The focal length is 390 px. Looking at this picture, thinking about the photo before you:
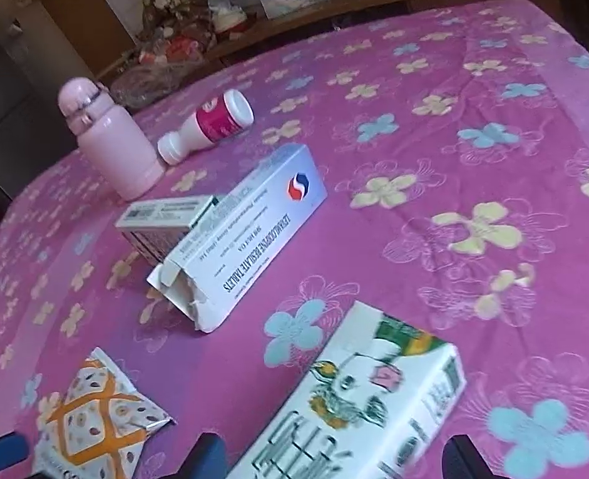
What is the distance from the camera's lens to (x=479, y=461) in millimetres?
80

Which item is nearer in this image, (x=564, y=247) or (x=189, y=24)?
(x=564, y=247)

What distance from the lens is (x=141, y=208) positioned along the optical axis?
10.87 inches

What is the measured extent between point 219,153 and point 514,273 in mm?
329

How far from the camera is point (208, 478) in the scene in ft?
0.28

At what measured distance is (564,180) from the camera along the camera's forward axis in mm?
194

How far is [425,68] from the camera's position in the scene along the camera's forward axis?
37.5 cm

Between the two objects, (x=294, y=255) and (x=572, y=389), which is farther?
(x=294, y=255)

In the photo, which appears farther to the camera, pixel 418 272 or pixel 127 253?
pixel 127 253

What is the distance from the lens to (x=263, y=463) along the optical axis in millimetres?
113

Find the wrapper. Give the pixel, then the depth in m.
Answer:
(99, 426), 0.174 m

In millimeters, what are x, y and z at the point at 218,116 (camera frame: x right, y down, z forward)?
(-81, -135, 396)

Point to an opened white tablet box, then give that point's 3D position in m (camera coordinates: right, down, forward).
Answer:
(250,245), at (-0.026, 0.003, 0.229)

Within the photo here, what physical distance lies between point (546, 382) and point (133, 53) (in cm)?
186.2

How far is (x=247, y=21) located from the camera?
137.9 centimetres

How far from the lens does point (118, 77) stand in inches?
57.69

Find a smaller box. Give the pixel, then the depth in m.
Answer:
(165,216), 0.244 m

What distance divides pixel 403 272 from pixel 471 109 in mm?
180

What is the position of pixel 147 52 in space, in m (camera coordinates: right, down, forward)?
(-0.629, -0.835, 1.438)

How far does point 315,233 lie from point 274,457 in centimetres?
15.4
